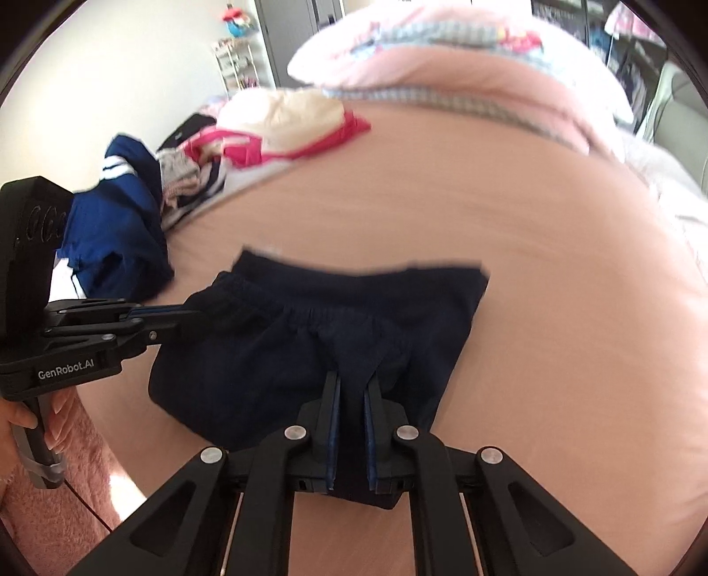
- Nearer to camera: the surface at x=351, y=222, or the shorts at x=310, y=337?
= shorts at x=310, y=337
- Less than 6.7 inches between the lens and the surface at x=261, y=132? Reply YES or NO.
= NO
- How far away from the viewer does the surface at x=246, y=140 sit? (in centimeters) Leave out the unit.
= 34.8
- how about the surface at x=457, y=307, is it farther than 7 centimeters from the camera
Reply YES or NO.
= YES
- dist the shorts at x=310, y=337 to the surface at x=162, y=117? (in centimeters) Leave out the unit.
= 254.7
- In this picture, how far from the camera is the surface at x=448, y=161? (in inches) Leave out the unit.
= 13.4
